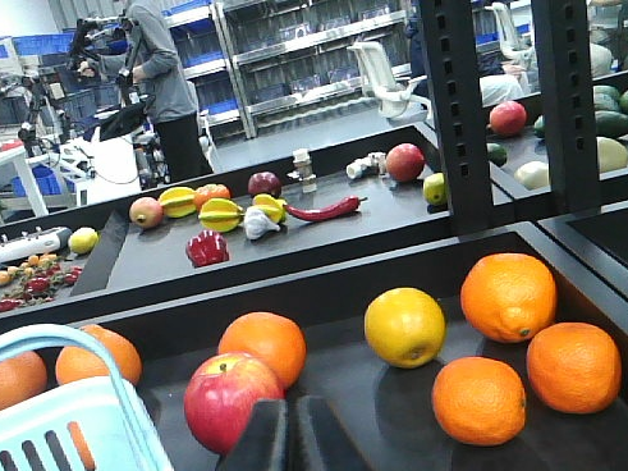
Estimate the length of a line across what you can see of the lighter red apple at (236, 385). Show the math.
Actual span ≈ 8.9 cm
Endpoints: (192, 430), (261, 362)
Apparent span = √((261 - 192)² + (430 - 362)²) = 97 px
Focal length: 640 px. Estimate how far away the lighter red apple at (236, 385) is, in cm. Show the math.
Distance from the camera = focal length · actual span / apparent span = 640 · 8.9 / 97 = 58.7 cm
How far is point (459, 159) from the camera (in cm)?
78.7
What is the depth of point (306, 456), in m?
0.10
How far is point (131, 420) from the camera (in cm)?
37.4
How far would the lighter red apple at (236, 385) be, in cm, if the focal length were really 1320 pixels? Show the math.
Distance from the camera = focal length · actual span / apparent span = 1320 · 8.9 / 97 = 121.1 cm
